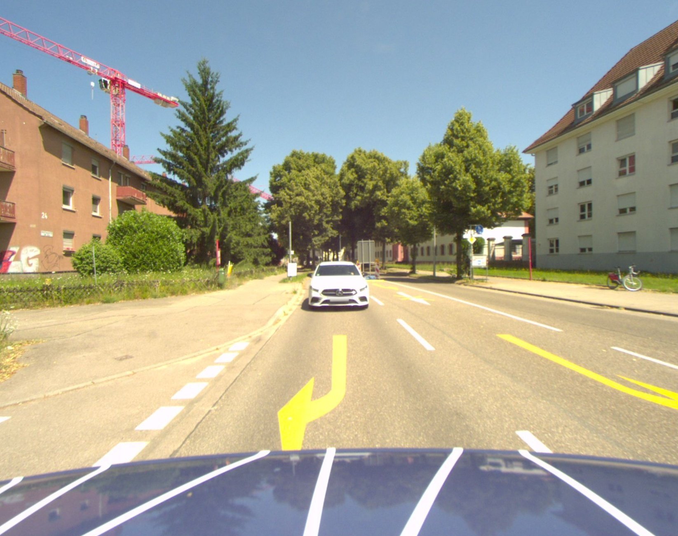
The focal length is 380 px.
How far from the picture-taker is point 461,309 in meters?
12.2

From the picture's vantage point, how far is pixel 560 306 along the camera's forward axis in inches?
522

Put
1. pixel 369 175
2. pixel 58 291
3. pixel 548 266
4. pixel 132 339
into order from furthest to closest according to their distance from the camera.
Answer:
pixel 369 175 → pixel 548 266 → pixel 58 291 → pixel 132 339

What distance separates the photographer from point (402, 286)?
22.2m

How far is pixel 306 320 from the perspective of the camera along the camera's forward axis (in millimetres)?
10006

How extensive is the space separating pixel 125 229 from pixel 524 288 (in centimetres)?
2399

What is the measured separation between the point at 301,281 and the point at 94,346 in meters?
17.2

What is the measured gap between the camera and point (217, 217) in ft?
87.1

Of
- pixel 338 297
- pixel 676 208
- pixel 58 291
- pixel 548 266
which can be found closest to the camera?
pixel 338 297

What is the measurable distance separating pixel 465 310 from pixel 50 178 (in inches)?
929

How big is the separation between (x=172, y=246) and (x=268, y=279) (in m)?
7.07

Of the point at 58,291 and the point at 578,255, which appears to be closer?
the point at 58,291

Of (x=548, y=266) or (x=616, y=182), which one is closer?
(x=616, y=182)

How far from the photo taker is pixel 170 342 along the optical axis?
24.1ft

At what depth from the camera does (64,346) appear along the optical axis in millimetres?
6806

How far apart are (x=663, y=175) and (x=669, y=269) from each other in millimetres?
5935

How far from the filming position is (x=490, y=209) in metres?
23.0

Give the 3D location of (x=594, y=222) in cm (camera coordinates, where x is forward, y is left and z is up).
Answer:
(2952, -1988, 352)

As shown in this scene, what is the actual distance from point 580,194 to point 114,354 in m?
34.8

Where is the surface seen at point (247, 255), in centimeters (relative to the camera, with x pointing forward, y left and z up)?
(3130, 772, 104)

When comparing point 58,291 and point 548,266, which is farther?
point 548,266

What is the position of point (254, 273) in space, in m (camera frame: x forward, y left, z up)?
(29.04, 6.54, -0.40)

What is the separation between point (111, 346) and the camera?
691 centimetres
